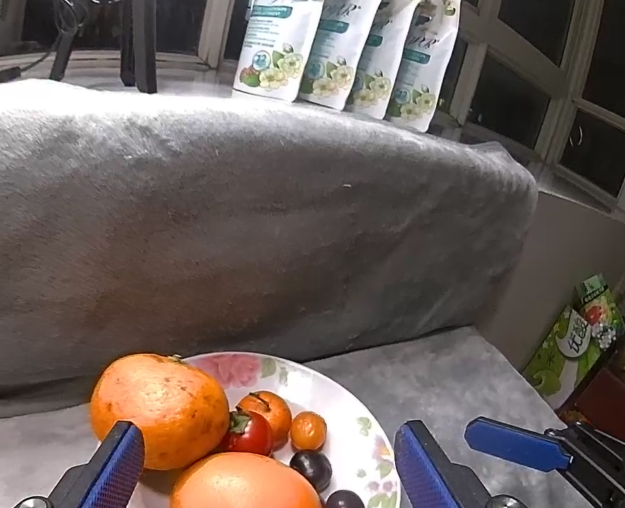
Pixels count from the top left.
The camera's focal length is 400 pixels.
The distance from the camera to point (386, 93) minus the distance to point (390, 331) comes out to 0.085 m.
From the lens, point (500, 79) is about 1.378 m away.
The straight-line distance between point (446, 126) and point (243, 133) is 1.317 m.
Relative to the camera, point (595, 449) sits at a depth of 0.149 m.
Weighing point (446, 126) against point (87, 230) for camera distance, the nearer is point (87, 230).
The real-world distance between point (500, 79) and point (386, 93) is approximately 1.255 m.
The camera sees point (243, 133) at a depth of 0.215 m.
In the real scene, point (87, 230) and point (390, 331) are separated by 0.281 m, point to point.
